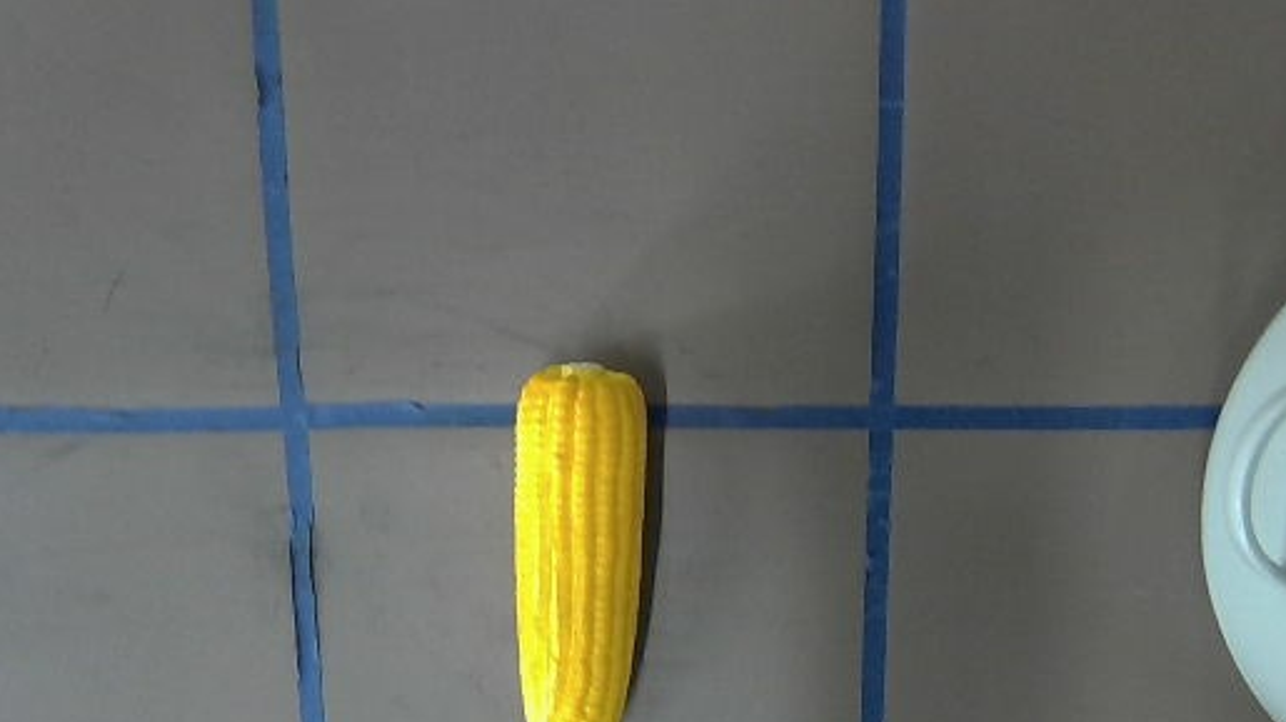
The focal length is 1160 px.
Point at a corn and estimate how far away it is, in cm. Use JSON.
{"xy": [578, 418], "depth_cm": 42.4}
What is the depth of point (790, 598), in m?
0.486
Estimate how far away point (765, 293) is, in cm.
46.1
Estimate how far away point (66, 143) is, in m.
0.453
